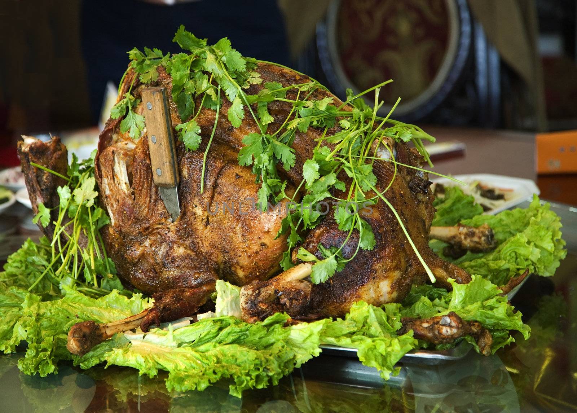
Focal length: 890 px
The roasted meat carcass or the white plate at x=498, y=183, farther from camera?
A. the white plate
B. the roasted meat carcass
Answer:
A
Estimate how far from the lens the spot at pixel x=95, y=350 is.
A. 52.5 cm
B. 96.4 cm
C. 15.6 cm
D. 28.6 cm
Answer:
B
How far into the scene is the spot at pixel x=173, y=200, counting from the camera?
A. 103.7 cm
B. 165.5 cm
C. 264.1 cm
Answer:
A
Does the spot at pixel x=443, y=249 appear closer to the camera than the spot at pixel x=268, y=118 in this picture?
A. Yes
B. No
Answer:
B
